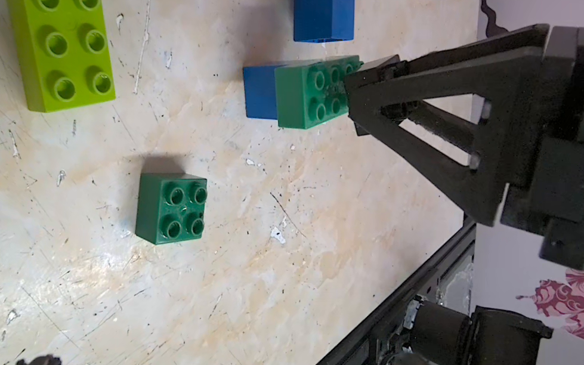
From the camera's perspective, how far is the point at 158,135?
207 millimetres

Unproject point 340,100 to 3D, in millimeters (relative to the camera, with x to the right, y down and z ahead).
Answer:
(26, -45, 235)

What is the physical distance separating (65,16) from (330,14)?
181 millimetres

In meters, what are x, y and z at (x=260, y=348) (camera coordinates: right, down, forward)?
(-0.026, 0.117, 0.313)

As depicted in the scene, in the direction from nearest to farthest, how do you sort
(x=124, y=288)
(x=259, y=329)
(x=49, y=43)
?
1. (x=49, y=43)
2. (x=124, y=288)
3. (x=259, y=329)

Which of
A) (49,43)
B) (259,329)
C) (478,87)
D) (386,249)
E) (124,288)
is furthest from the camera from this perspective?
(386,249)

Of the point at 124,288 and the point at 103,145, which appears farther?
the point at 124,288

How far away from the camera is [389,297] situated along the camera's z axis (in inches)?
20.52

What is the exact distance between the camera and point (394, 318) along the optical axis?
0.504 meters

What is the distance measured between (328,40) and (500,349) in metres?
0.363

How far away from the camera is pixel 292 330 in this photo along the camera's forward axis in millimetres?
347

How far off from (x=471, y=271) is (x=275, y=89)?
69.8 cm

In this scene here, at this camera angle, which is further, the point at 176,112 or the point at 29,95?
the point at 176,112

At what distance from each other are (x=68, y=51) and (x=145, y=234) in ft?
0.309

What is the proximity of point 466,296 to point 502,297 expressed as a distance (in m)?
0.069

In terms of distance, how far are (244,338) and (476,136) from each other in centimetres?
20.2

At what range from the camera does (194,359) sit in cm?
25.5

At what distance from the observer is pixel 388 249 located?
0.493 meters

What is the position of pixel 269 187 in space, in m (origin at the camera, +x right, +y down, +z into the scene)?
(-0.018, 0.003, 0.293)

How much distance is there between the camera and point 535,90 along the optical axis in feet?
0.521

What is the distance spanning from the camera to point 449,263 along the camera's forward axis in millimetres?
693

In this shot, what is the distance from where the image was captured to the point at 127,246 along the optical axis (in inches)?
7.92
